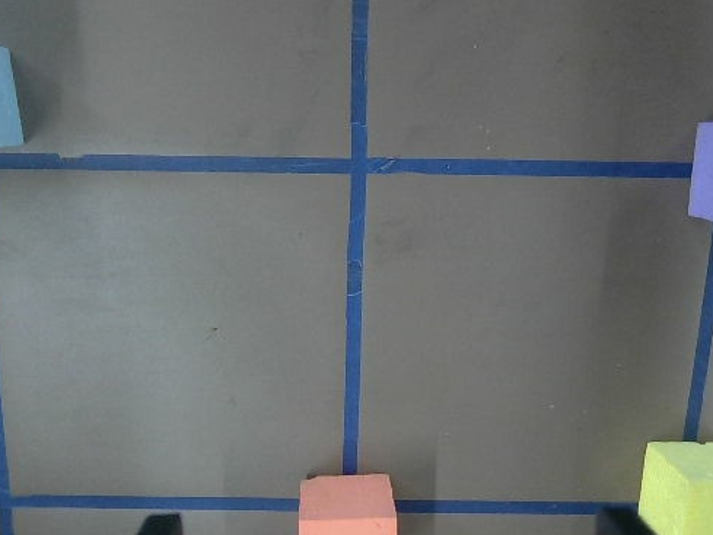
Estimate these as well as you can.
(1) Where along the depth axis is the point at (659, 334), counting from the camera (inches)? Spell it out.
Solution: Eighteen inches.
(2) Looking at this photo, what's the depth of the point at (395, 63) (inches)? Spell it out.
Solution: Seventeen inches.
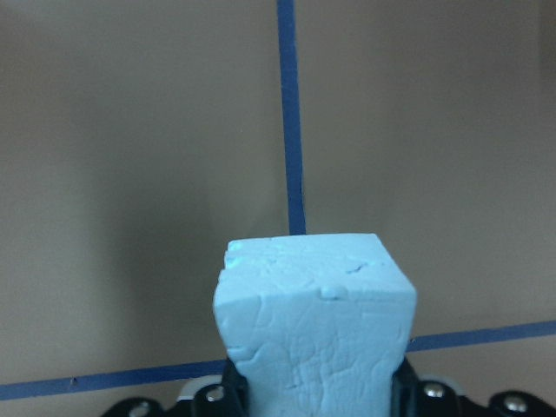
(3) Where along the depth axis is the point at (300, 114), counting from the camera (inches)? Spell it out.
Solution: Nine inches.
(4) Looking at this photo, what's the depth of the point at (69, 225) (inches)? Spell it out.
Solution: Nine inches.
